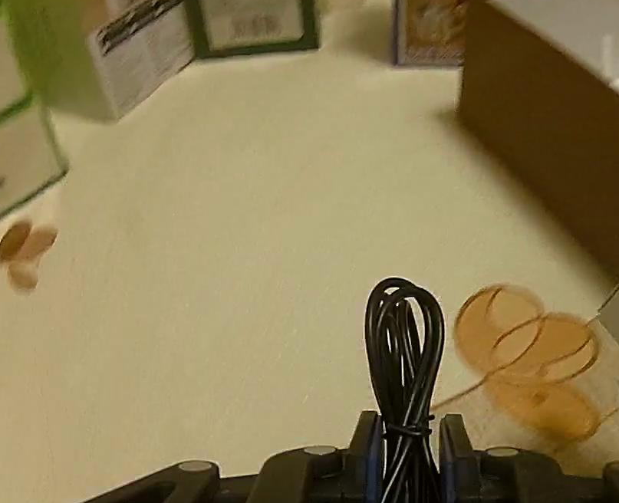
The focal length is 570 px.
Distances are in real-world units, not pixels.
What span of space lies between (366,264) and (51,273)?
0.227m

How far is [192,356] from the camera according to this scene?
0.327 m

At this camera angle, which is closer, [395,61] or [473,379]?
[473,379]

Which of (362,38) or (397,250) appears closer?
(397,250)

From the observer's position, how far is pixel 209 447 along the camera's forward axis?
286 mm

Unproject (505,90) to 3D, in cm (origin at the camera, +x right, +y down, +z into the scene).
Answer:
(13.0, -11.2, 36.2)

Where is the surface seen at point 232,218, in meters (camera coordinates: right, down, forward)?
(-0.054, -0.023, 0.401)

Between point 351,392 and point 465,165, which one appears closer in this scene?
point 351,392

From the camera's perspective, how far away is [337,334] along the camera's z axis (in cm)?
32.3

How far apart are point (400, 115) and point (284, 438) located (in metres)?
0.287

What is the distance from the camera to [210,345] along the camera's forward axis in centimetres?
33.0

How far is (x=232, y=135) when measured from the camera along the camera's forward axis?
47.0cm

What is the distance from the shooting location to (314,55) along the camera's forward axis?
1.791 feet

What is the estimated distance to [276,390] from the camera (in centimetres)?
30.4

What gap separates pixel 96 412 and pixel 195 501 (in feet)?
0.825

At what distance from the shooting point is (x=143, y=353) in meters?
0.332

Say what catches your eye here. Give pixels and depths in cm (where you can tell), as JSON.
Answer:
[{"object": "bundled black cable", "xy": [403, 352]}, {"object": "cream table", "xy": [246, 229], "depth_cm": 39.1}]

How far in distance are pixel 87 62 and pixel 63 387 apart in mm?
289
